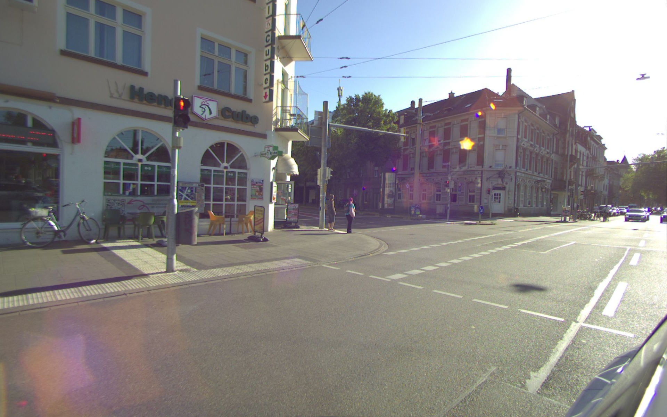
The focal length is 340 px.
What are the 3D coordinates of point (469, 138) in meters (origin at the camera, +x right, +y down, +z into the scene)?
(15.69, -7.05, 38.39)

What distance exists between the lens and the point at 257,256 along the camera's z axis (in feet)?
27.3

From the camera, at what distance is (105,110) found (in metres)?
10.3

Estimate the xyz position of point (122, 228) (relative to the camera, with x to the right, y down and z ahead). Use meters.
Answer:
(-6.39, 0.71, 10.65)

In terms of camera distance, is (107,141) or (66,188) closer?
(66,188)

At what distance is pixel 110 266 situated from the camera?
6903 mm

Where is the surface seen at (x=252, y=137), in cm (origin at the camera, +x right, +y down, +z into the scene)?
(-307, -261, 1384)

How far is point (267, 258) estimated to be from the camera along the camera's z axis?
8117 millimetres

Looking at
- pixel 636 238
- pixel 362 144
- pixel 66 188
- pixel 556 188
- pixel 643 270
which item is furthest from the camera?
pixel 556 188

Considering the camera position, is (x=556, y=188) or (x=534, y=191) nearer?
(x=534, y=191)

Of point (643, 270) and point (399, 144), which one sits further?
point (399, 144)

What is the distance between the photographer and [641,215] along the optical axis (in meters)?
38.3

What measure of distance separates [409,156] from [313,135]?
3257 cm

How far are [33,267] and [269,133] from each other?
362 inches

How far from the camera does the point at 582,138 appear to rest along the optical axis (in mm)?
58399

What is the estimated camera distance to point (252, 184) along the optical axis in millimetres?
13937

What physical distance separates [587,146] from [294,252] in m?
72.5

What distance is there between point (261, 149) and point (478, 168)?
30.3m

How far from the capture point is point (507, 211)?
3648 cm

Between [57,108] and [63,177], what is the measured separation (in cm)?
182

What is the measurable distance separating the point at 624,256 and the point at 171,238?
39.0ft

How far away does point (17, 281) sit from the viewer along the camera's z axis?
5602mm

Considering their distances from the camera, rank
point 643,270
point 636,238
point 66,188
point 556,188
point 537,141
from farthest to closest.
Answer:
point 556,188 > point 537,141 > point 636,238 > point 66,188 > point 643,270
